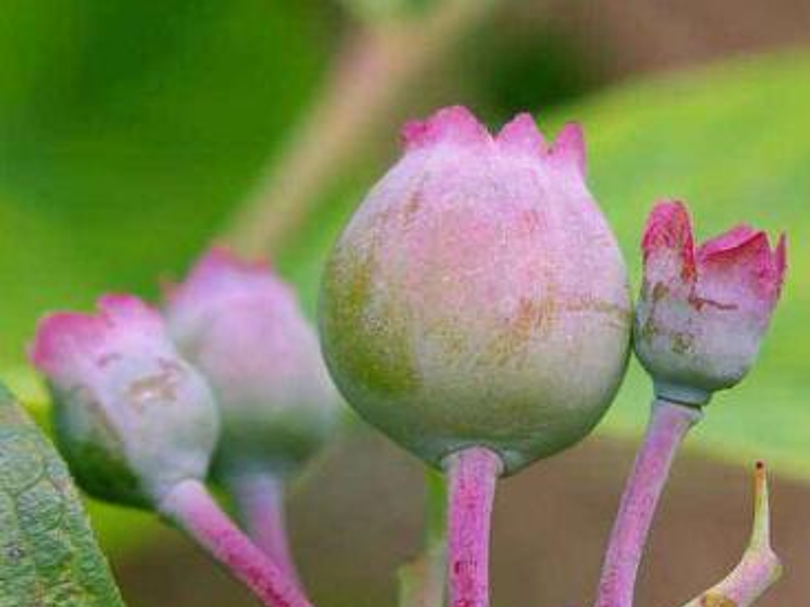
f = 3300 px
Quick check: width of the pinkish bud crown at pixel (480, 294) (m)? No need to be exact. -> roughly 0.01 m
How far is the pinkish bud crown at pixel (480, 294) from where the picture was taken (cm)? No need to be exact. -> roughly 10 cm
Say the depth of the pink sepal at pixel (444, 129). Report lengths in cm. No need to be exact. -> roughly 10 cm
